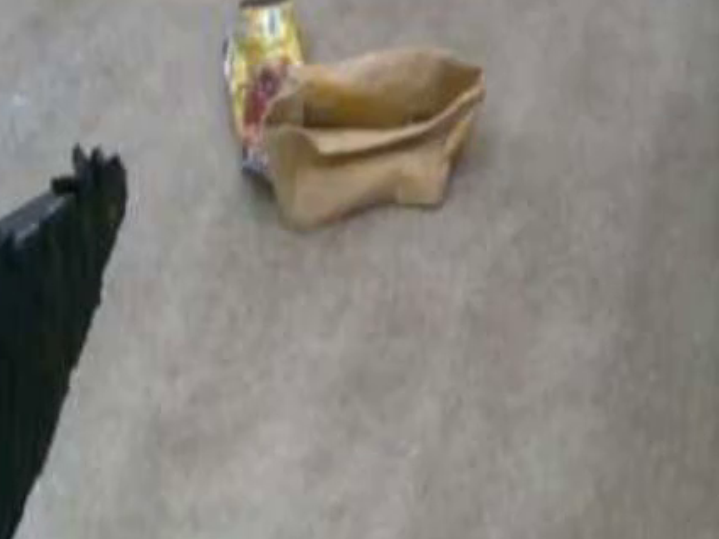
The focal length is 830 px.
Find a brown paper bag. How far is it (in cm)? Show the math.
Position in the image: (368, 129)
Edges: (266, 152), (473, 118)
Span in the image = √((473 − 266)² + (152 − 118)²) = 210 px
Physical span ≈ 16.7 cm
Depth = focal length × physical span ÷ span in the image = 830 × 16.7 ÷ 210 = 66.0 cm
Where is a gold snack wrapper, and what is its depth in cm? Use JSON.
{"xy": [267, 44], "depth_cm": 78.3}
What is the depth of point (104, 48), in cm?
83.6
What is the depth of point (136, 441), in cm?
53.9
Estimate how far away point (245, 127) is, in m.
0.717
